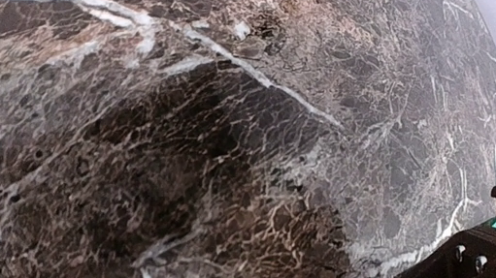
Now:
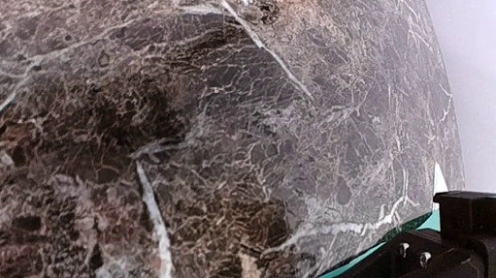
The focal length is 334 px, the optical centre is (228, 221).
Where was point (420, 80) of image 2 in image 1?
[466, 57]
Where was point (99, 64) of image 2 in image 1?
[79, 174]
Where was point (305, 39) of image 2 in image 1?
[323, 56]
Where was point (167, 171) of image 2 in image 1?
[177, 270]
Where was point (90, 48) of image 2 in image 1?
[65, 159]
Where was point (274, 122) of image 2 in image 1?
[298, 173]
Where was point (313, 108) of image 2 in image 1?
[344, 138]
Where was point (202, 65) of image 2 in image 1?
[199, 134]
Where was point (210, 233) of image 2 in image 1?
out of view
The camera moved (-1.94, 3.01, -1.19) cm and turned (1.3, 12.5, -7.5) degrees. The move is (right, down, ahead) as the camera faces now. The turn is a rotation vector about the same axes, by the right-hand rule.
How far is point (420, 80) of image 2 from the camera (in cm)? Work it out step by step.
In image 1: (466, 57)
Lens distortion: too large to triangulate
Depth by eye ≈ 32.6 cm
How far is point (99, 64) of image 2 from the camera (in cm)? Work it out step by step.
In image 1: (79, 174)
Lens distortion: too large to triangulate
Depth by eye ≈ 9.0 cm
